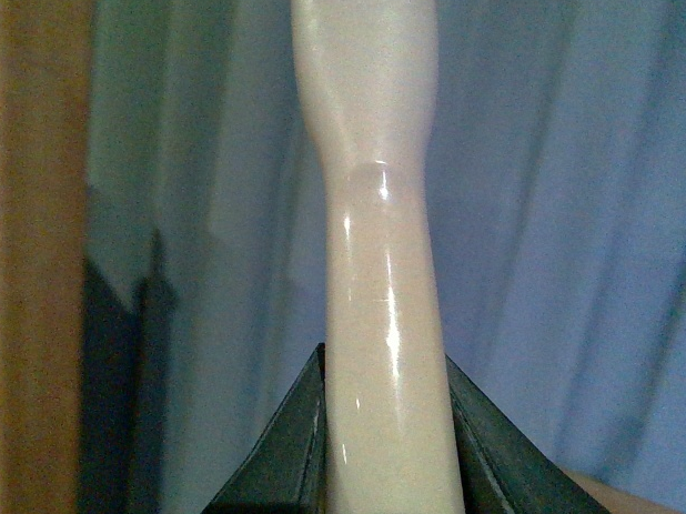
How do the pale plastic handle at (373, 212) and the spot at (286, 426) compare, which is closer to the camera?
spot at (286, 426)
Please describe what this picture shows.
A long, glossy, cream-coloured object stands upright between two black gripper fingers, in front of blue-grey folded fabric and a brown vertical surface at the left.
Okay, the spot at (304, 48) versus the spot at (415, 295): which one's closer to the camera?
spot at (415, 295)
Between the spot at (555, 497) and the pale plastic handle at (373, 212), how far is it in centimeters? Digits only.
5.9
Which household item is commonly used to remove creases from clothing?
A clothes iron
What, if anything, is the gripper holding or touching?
A glossy cream-coloured handle-like object
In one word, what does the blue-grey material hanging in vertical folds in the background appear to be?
Curtain
